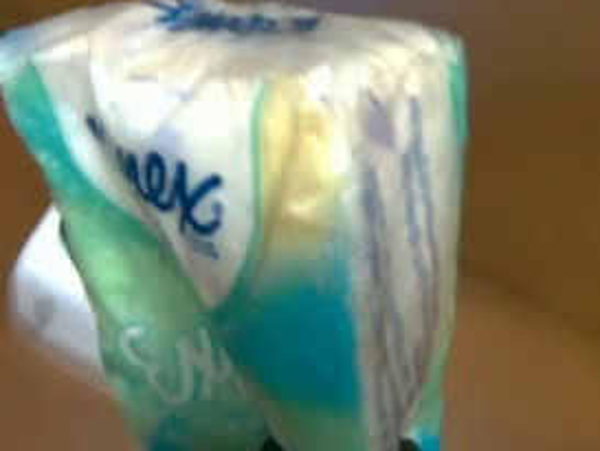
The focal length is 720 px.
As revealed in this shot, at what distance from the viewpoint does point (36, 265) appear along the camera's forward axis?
0.328 metres

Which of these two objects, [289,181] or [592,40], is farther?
[592,40]

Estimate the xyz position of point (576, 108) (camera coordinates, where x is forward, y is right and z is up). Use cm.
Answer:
(31.4, 12.6, 5.3)

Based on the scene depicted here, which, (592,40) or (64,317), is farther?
(64,317)

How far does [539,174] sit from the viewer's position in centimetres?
35.8

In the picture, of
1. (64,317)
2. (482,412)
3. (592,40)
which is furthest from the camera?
(482,412)

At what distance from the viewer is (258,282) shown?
0.235ft

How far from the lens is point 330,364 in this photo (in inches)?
2.89

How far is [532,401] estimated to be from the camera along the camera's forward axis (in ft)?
1.295

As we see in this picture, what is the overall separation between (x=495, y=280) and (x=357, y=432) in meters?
0.372

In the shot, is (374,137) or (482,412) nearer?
(374,137)

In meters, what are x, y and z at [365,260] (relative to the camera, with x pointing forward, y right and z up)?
(0.073, 0.007, -0.004)

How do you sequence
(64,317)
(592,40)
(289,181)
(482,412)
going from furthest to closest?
(482,412) > (64,317) > (592,40) > (289,181)

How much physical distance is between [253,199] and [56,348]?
0.328 m

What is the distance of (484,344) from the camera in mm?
407

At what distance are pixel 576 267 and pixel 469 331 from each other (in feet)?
0.239

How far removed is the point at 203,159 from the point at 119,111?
0.037ft

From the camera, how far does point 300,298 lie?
0.071 m

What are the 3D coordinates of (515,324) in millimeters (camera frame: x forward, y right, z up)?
(417, 129, -59)

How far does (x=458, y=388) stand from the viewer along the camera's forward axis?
0.392 meters

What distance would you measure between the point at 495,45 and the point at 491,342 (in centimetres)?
18.1

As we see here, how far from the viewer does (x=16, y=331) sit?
1.210 ft
